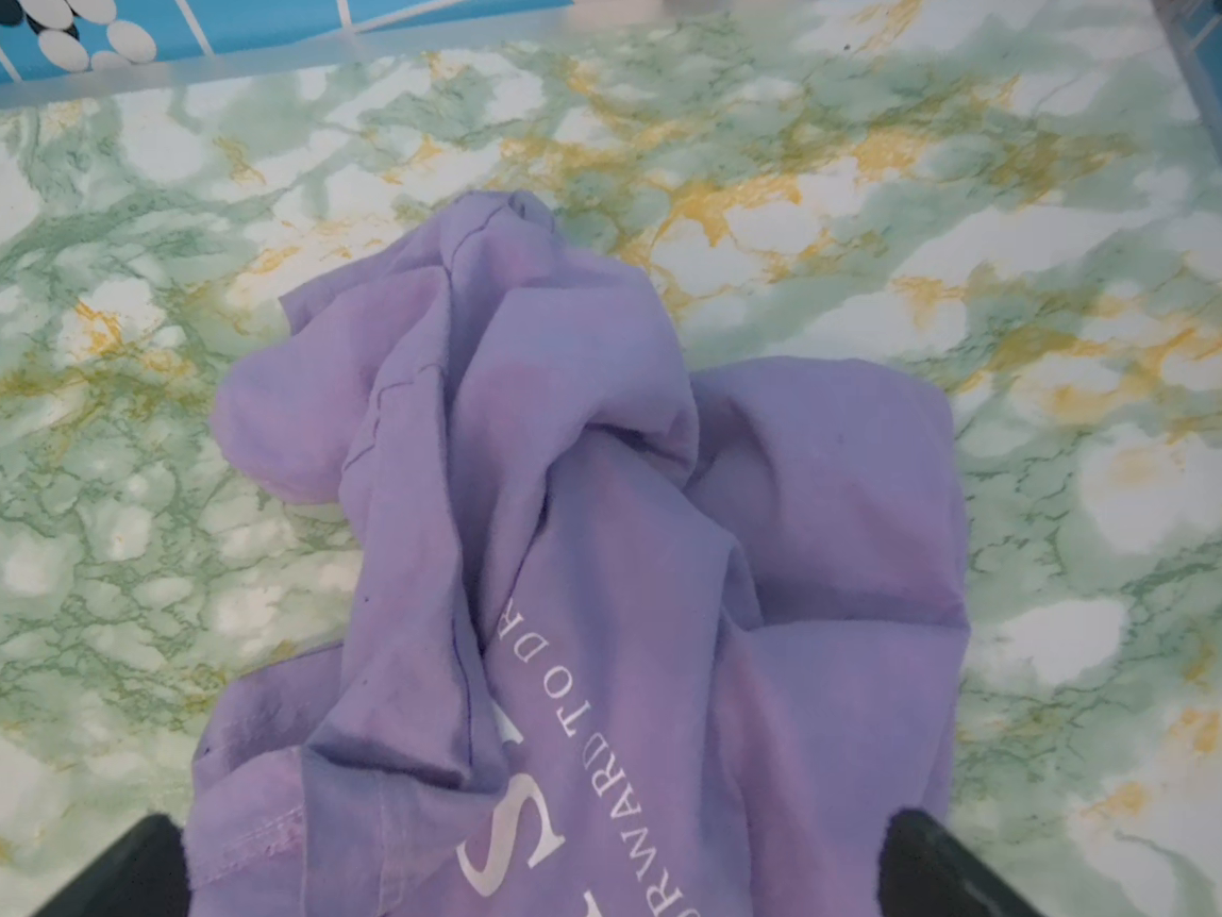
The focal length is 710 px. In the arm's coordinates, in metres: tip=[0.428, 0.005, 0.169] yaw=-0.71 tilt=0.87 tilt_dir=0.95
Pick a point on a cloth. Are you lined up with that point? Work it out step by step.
Cloth: pixel (538, 818)
Where the gripper would land if it went straight down: (562, 803)
Offset right in the image ≈ -0.007 m
Offset up in the image ≈ -0.003 m
Image right, in the arm's axes = (cos(yaw), sin(yaw)) = (cos(-0.71), sin(-0.71)) = (0.758, -0.652)
Image up, in the arm's axes = (-sin(yaw), cos(yaw)) = (0.652, 0.758)
Move = offset right · image right + offset up · image up = -0.007 · (0.758, -0.652) + (-0.003) · (0.652, 0.758) = (-0.007, 0.002) m
New position = tip + move = (0.428, 0.005) + (-0.007, 0.002) = (0.421, 0.007) m
Distance to move = √((-0.007)² + 0.002²) = 0.007 m
Lined up (within 0.02 m)? 0.007 < 0.02, so yes
